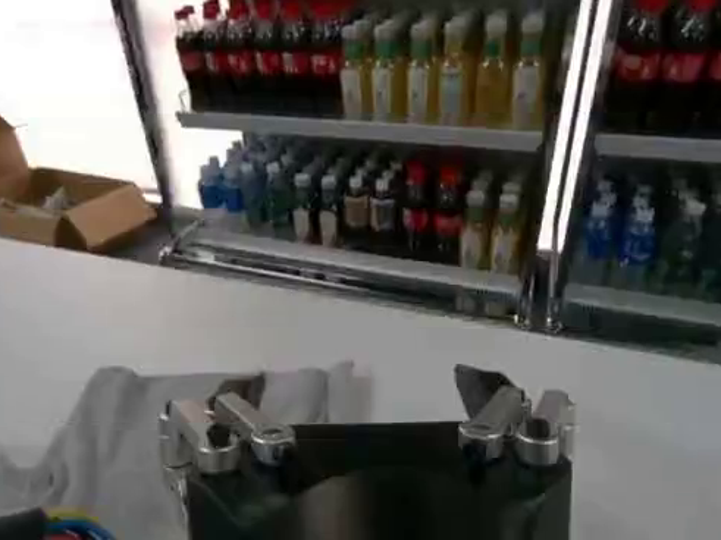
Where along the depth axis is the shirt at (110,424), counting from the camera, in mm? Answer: 284mm
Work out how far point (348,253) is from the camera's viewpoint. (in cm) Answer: 122.5cm
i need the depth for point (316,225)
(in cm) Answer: 127.1cm
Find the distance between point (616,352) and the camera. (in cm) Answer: 32.3cm
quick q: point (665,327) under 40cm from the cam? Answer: no
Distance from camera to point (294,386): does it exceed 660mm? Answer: no
